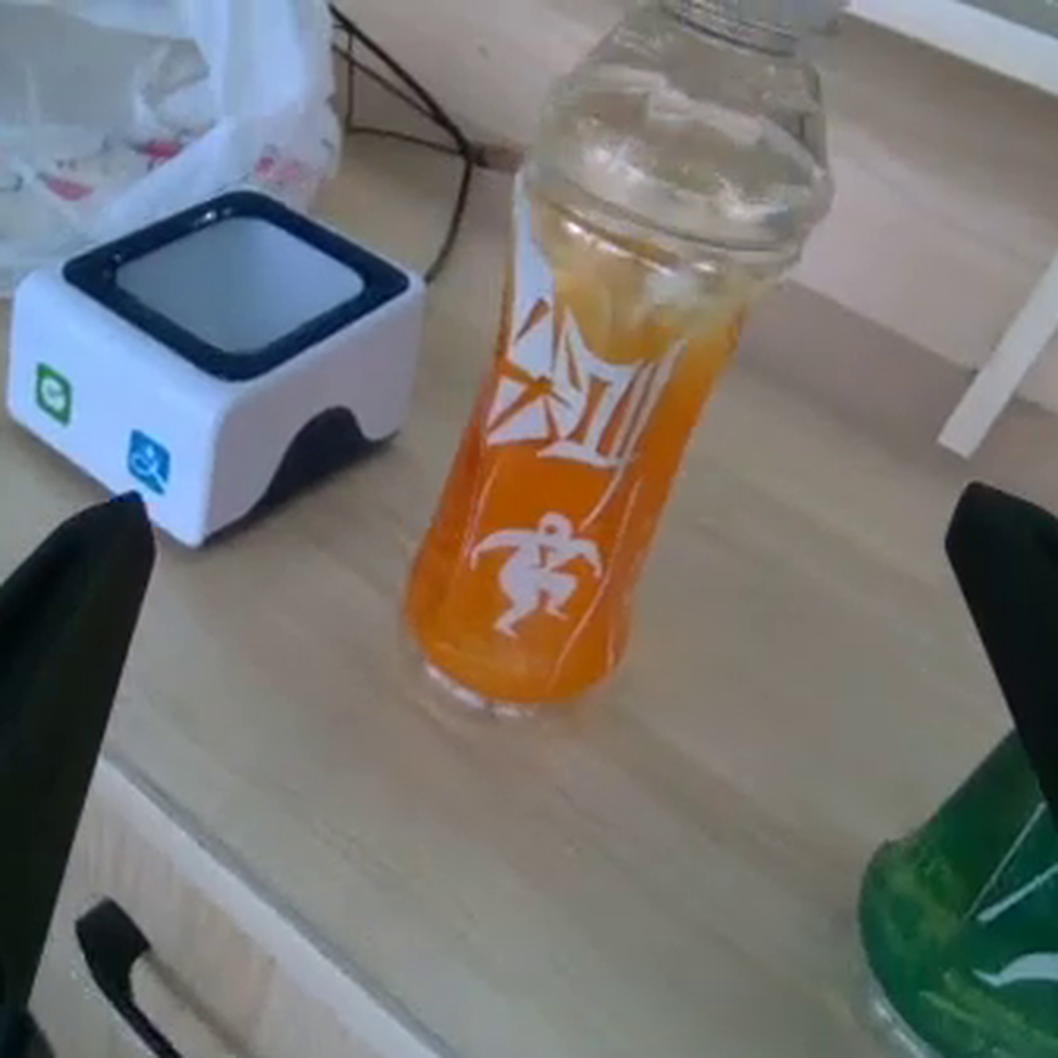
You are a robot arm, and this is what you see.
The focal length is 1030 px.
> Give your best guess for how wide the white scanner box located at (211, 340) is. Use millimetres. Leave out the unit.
137
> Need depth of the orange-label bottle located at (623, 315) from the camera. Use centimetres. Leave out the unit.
22.2
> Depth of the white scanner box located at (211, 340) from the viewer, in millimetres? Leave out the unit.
338
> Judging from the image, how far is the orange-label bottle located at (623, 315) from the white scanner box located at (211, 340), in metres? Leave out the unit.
0.167
